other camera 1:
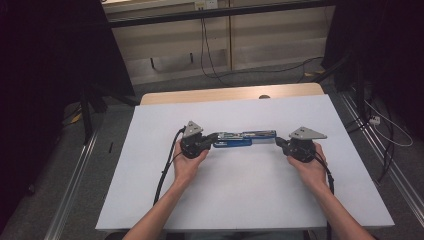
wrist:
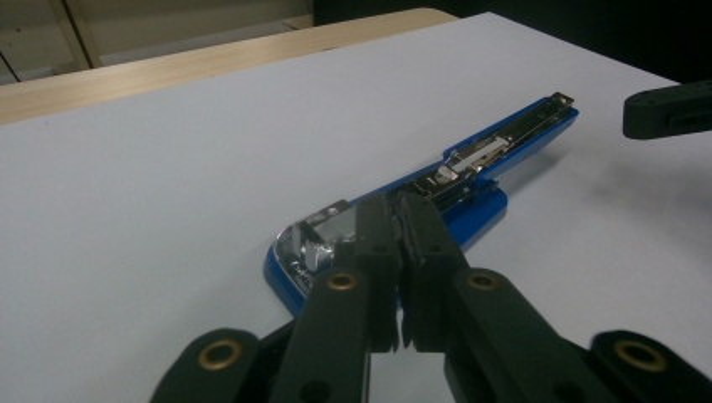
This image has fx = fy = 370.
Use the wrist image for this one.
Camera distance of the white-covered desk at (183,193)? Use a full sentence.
From the lens, the white-covered desk at (183,193) is about 193 mm away.
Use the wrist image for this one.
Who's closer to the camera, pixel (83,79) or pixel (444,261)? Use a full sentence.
Of pixel (444,261) and pixel (83,79), the one nearer the lens is pixel (444,261).
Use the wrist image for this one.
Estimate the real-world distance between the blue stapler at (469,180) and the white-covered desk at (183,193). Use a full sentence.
Going straight from the blue stapler at (469,180) to the white-covered desk at (183,193) covers 149 mm.
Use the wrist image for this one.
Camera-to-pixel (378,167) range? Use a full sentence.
From the look of it, pixel (378,167) is 228 mm from the camera.
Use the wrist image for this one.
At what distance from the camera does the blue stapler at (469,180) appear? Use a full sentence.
The estimated depth of the blue stapler at (469,180) from the camera is 184 mm.
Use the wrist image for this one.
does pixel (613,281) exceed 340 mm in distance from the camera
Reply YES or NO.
NO
